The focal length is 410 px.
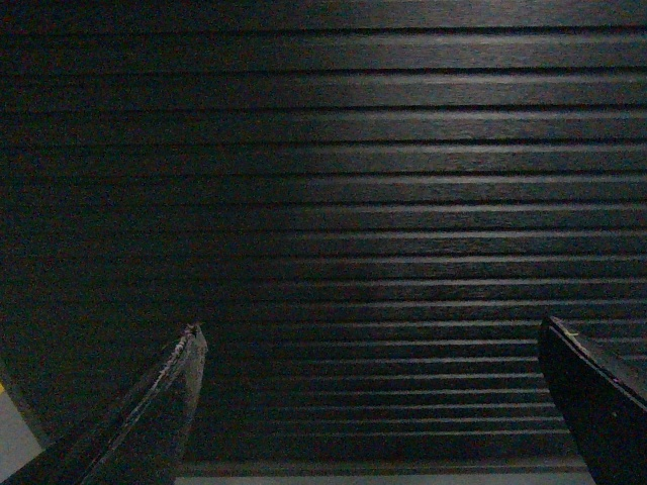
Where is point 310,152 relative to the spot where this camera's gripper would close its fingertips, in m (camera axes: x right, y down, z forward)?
(-0.024, -0.090, 0.176)

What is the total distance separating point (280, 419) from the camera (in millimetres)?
420

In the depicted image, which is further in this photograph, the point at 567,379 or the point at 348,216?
the point at 348,216

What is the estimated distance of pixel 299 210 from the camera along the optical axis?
0.975 ft

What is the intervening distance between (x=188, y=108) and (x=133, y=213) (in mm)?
90

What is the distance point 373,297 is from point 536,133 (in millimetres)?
170

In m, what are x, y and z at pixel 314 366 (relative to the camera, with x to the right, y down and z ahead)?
(-0.017, 0.107, 0.380)

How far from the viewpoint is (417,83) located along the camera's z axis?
254 millimetres

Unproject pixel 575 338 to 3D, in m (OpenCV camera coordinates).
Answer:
(0.051, 0.018, 0.086)

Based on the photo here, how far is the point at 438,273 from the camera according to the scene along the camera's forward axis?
0.33 m

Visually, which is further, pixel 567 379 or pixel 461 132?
pixel 461 132

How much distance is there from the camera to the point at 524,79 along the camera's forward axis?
0.831ft

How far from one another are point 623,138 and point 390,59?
0.17 m

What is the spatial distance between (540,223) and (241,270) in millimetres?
232

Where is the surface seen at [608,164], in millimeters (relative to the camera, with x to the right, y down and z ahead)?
(191, -61, 282)

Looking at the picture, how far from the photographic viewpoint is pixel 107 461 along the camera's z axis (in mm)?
64

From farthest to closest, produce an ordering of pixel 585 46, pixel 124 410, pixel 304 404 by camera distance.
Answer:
1. pixel 304 404
2. pixel 585 46
3. pixel 124 410

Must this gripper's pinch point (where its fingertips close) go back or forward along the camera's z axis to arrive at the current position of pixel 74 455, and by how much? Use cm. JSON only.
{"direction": "back", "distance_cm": 3.7}

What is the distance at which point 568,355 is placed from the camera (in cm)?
8.6

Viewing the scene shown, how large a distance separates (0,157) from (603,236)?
17.18 inches

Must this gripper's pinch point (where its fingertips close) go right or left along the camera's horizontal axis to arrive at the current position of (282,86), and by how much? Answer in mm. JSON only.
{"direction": "left", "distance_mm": 40}

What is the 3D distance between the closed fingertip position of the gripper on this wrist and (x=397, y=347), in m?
0.28

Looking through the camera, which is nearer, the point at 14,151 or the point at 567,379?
the point at 567,379

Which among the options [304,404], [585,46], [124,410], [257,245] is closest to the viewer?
[124,410]

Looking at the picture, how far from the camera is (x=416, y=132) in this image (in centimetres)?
27.0

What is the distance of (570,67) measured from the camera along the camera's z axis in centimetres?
25.1

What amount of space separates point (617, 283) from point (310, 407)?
0.974 feet
